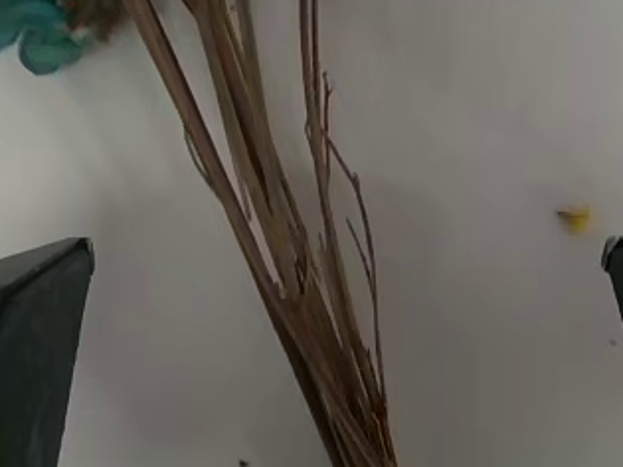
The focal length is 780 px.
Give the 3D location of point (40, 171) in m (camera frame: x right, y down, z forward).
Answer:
(-0.047, -0.011, 0.131)

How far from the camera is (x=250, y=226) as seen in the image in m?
0.13

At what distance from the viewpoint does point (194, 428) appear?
11.9cm

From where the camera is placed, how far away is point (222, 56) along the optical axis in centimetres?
13.3

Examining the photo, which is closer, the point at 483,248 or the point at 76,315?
the point at 76,315

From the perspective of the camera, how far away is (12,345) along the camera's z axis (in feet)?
0.24

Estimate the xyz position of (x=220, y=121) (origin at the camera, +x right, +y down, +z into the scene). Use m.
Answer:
(-0.016, -0.020, 0.136)

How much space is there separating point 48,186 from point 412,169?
0.06 metres

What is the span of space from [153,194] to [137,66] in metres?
0.03

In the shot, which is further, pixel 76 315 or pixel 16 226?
pixel 16 226

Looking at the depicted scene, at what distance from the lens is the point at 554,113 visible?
145mm

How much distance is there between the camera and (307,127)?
13.8 centimetres

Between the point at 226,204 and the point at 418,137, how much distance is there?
1.44 inches

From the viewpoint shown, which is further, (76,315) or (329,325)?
(329,325)

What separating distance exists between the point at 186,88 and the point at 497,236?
5.9 cm

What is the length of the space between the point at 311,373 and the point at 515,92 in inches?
2.56

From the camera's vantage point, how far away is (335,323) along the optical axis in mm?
131

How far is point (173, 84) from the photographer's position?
131mm

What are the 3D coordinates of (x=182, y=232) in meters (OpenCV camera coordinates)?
(-0.021, 0.000, 0.129)

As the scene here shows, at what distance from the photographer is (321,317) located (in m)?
0.13

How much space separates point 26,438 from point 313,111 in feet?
0.26
